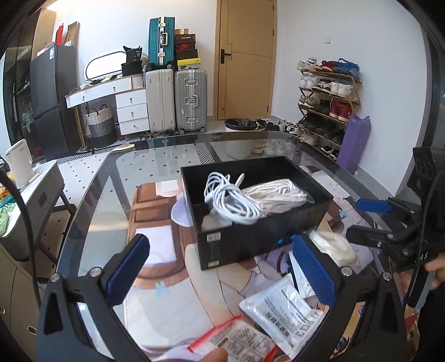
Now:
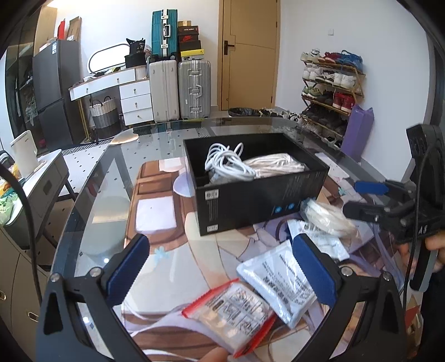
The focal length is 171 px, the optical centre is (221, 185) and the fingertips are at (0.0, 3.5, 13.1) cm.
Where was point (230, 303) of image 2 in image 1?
[234, 340]
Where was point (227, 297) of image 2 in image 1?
[231, 335]
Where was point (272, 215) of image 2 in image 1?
[273, 247]
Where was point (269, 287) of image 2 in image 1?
[272, 322]
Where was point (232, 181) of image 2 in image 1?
[235, 225]
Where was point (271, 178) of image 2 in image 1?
[275, 216]
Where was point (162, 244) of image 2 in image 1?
[163, 279]
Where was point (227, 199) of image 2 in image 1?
[229, 238]
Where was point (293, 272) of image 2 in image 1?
[294, 306]
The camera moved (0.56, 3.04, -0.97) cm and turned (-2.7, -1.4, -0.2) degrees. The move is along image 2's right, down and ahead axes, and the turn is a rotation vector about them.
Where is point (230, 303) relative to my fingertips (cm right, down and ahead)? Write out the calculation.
Same point in image 1: (234, 340)
Lens distortion: too large to triangulate
Depth: about 11.6 cm
Right of the camera: about 0.7 cm
Down from the camera: about 9.7 cm
From the fingertips = (right, down, depth) - fingertips = (0.7, 9.7, 11.6) - (0.0, 3.5, 13.1) = (0.7, 6.2, -1.5) cm
Would the fingertips close on that exact spot? no
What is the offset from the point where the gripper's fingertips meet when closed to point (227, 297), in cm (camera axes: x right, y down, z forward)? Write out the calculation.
Same point in image 1: (231, 335)
Lens distortion: too large to triangulate
Depth: about 12.0 cm
Right of the camera: about 0.5 cm
Down from the camera: about 9.3 cm
From the fingertips = (right, down, depth) - fingertips = (0.5, 9.3, 12.0) - (0.0, 3.5, 13.1) = (0.5, 5.8, -1.1) cm
Would the fingertips close on that exact spot? no
